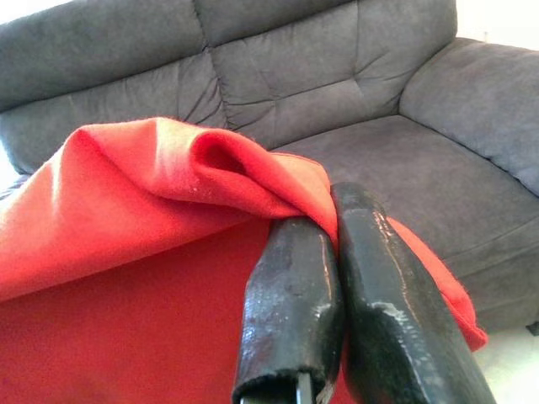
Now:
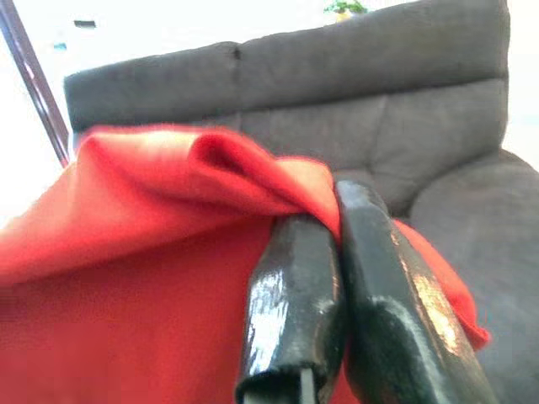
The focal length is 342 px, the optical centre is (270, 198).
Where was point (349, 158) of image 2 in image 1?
[336, 70]
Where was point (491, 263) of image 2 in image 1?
[524, 105]
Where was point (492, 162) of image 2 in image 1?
[458, 45]
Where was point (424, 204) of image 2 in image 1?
[417, 95]
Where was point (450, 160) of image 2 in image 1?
[424, 52]
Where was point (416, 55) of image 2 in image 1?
out of view
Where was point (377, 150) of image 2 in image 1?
[360, 56]
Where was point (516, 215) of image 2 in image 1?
[519, 68]
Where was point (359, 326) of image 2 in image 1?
on the gripper
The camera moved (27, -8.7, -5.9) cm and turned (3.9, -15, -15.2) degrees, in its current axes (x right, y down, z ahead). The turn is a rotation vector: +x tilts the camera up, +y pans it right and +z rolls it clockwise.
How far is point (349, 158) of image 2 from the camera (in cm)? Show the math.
Match in image 1: (336, 70)
Lens distortion: small
Corrected for the turn = (336, 70) rotated by (-3.9, 15, 15.2) degrees = (465, 120)
Disparity in x = 465 − 349 = 116 px
Pixels from centre = 465 − 270 = 195 px
Depth = (focal length × move right − pixels from centre × move ahead) / disparity = (342 × 27 − 195 × (-5.9)) / 116 = (9234 − (-1150.5)) / 116 = 10384.5 / 116 = 89.5 cm
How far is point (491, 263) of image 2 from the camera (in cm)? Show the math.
Match in image 1: (524, 105)
Lens distortion: small
Corrected for the turn = (524, 105) rotated by (-3.9, 15, 15.2) degrees = (716, 209)
Disparity in x = 716 − 491 = 225 px
Pixels from centre = 716 − 270 = 446 px
Depth = (focal length × move right − pixels from centre × move ahead) / disparity = (342 × 27 − 446 × (-5.9)) / 225 = (9234 − (-2631.4)) / 225 = 11865.4 / 225 = 52.7 cm
